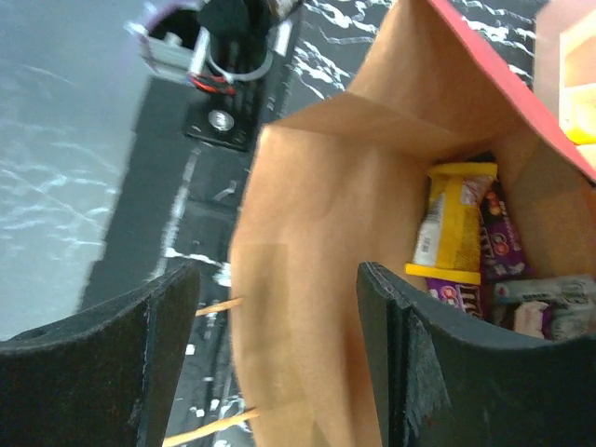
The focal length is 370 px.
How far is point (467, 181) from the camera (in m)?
0.353
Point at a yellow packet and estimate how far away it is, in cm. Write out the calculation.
Pixel: (448, 246)
Edges: (442, 279), (459, 163)
Span in the image = sqrt((459 - 442)**2 + (279 - 163)**2) = 117 px
Actual span ~ 11.7 cm
Depth = focal length * actual span / span in the image = 370 * 11.7 / 117 = 37.0 cm
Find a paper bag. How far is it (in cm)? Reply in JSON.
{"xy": [336, 196], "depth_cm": 29.7}
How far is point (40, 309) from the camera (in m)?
0.287
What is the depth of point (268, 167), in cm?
22.6
